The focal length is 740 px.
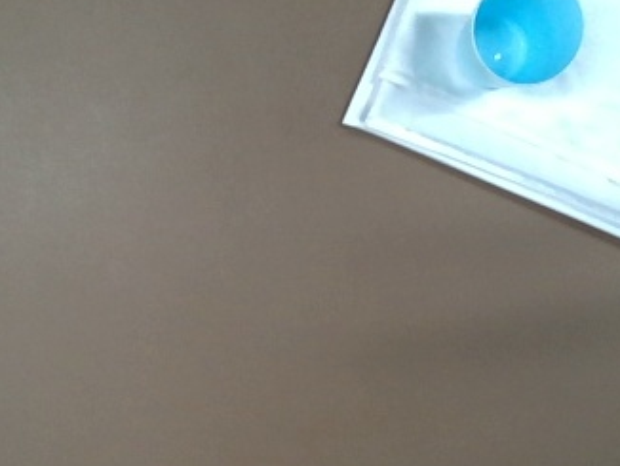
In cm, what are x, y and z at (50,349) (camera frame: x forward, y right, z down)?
(58.7, -21.2, 9.5)

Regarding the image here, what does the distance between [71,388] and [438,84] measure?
0.383 m

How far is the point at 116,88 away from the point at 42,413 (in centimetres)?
27.1

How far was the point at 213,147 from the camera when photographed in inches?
23.09

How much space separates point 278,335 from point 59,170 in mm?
219

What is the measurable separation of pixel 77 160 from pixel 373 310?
0.873 feet

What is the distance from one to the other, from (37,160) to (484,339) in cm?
38.8

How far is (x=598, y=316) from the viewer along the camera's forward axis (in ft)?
2.005

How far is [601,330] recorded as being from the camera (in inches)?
24.09

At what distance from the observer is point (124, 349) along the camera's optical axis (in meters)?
0.591

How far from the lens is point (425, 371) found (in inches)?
23.85

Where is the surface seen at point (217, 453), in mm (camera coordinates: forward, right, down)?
(600, -77, 184)

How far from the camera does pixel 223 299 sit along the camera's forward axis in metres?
0.593

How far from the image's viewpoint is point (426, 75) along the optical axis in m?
0.588

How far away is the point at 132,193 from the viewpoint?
584mm

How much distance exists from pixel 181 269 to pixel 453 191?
0.226m

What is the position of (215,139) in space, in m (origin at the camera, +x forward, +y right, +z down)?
(0.586, -0.075, -0.073)

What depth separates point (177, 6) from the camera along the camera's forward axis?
22.81 inches
